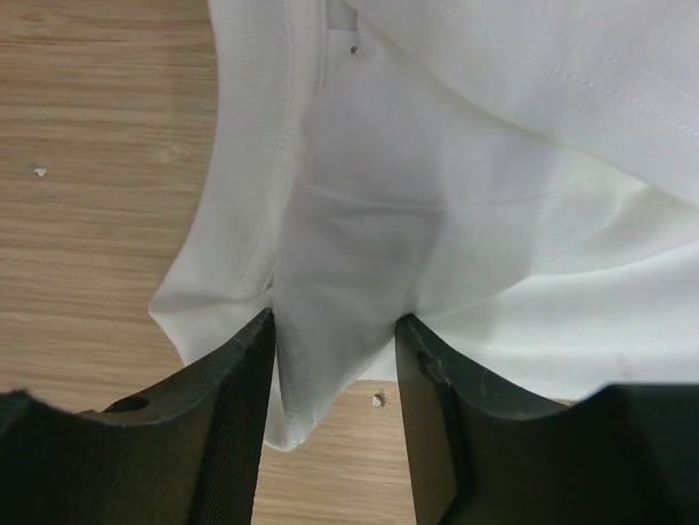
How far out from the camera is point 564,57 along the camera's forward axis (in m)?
0.105

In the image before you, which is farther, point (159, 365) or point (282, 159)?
point (159, 365)

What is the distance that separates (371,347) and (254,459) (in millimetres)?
52

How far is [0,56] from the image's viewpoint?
4.74 inches

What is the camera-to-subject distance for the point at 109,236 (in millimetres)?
146

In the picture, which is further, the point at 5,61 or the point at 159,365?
the point at 159,365

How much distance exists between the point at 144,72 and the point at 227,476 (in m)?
0.103

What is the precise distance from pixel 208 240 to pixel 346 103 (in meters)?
0.061

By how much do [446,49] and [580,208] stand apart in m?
0.054

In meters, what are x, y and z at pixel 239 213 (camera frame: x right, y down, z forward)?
(-0.033, -0.015, 0.136)

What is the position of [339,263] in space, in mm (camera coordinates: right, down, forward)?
(-3, 0, 131)

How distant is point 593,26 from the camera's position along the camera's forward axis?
0.102m

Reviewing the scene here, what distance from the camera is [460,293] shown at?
136 millimetres

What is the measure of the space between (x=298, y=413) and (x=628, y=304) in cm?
11.0

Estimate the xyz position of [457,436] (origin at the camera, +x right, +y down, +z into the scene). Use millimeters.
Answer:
(18, 29, 74)

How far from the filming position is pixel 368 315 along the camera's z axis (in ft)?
0.459

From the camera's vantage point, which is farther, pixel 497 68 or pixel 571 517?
pixel 497 68

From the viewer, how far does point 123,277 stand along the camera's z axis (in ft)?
0.505

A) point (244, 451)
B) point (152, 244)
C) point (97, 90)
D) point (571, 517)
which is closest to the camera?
point (571, 517)

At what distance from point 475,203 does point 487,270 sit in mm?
21

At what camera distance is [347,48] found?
0.111 m

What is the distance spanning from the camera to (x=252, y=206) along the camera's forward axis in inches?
5.28

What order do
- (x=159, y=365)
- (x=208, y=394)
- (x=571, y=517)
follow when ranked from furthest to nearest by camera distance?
(x=159, y=365), (x=208, y=394), (x=571, y=517)
